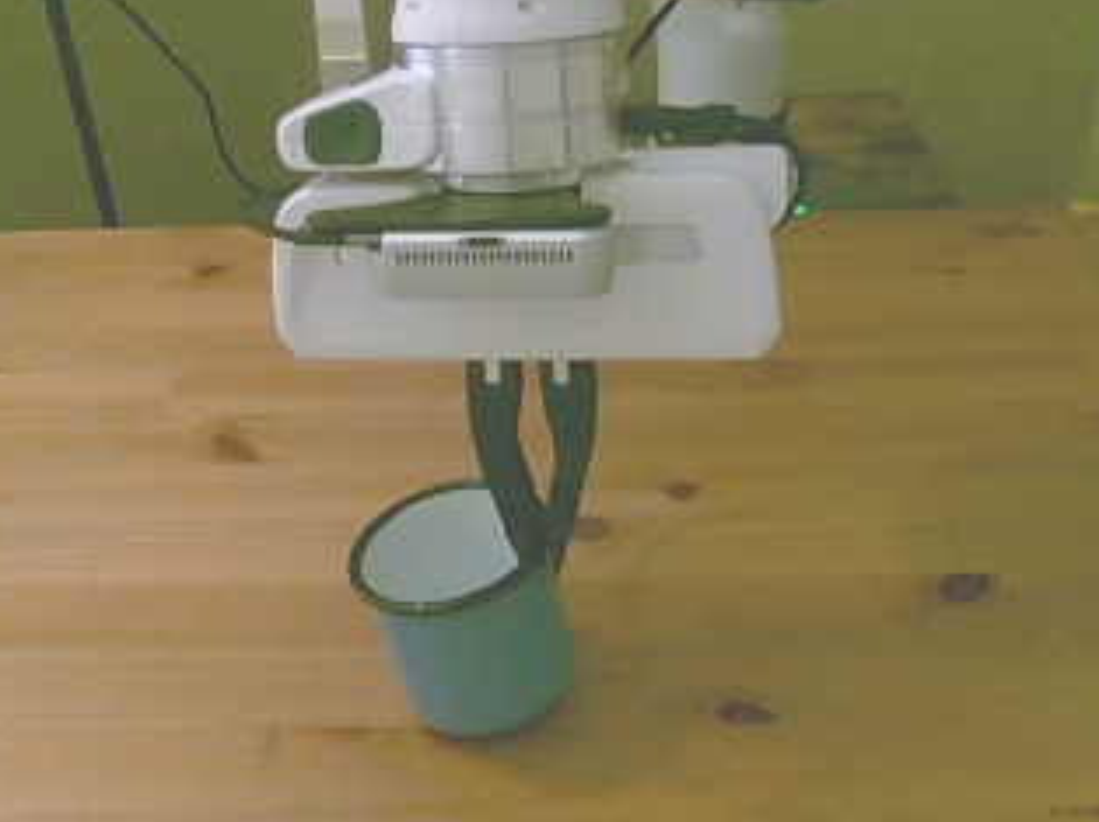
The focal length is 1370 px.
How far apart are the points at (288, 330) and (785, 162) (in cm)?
20.5
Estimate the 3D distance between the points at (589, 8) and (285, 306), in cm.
16.8
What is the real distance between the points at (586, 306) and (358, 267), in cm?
9.0
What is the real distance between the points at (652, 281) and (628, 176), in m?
0.04
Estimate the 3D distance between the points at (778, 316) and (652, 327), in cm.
4.7
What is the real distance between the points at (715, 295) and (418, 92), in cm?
13.3
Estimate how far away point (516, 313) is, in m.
0.53
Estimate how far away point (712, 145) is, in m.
0.51
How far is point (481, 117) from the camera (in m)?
0.48
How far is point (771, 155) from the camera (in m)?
0.51
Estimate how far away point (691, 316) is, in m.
0.52
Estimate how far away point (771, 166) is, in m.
0.51
